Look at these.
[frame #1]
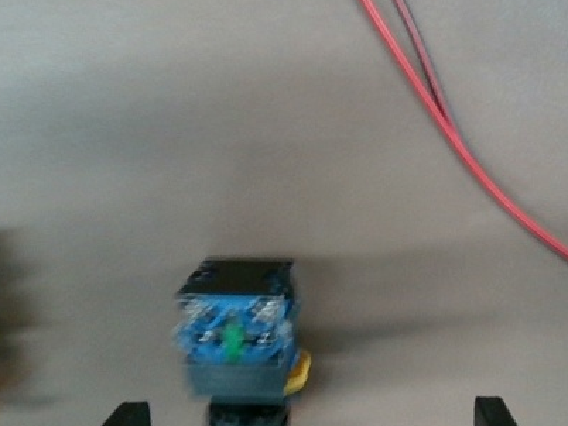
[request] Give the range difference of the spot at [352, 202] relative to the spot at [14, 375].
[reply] -4.7 cm
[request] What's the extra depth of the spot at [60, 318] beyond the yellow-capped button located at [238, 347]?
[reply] 3.9 cm
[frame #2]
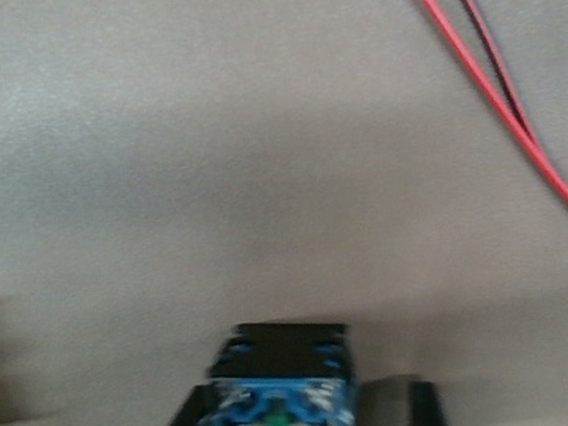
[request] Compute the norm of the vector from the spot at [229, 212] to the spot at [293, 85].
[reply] 3.8 cm
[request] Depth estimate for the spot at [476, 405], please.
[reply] 15.2 cm
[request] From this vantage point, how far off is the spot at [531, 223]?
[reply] 13.6 cm
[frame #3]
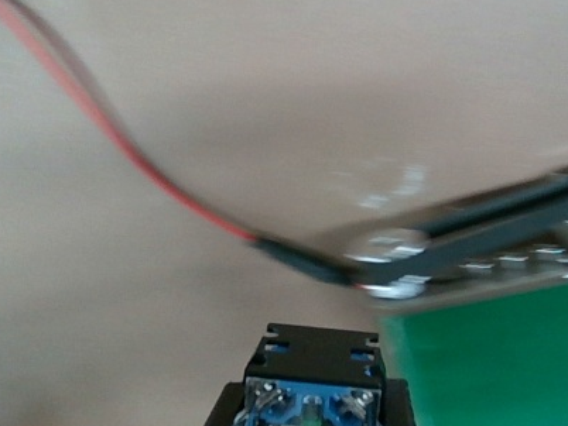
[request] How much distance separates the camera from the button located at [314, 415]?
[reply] 13.3 cm
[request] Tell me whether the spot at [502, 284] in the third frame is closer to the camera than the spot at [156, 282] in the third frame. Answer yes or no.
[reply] yes
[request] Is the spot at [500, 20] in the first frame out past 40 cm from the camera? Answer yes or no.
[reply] no
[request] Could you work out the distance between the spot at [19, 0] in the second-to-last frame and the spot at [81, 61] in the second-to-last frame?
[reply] 2.1 cm
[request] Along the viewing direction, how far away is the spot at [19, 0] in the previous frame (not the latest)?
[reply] 14.4 cm
